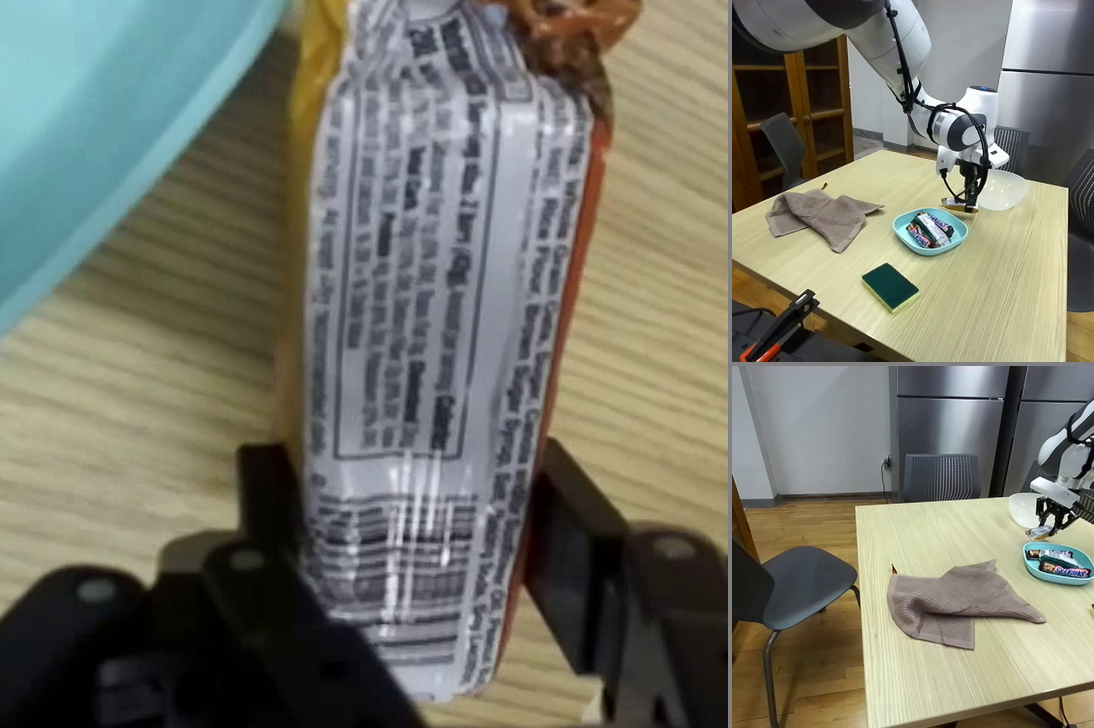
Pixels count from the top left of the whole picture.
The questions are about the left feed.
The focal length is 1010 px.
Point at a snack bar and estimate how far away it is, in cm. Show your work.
Pixel: (429, 311)
Edge pixels: (296, 281), (566, 336)
Size in the image = sqrt((566 - 296)^2 + (336 - 281)^2) = 276 px
Real size ≈ 3.7 cm
Depth = focal length * real size / size in the image = 1010 * 3.7 / 276 = 13.5 cm
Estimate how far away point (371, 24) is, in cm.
12.5
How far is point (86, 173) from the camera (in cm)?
16.0
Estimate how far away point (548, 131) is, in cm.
11.9
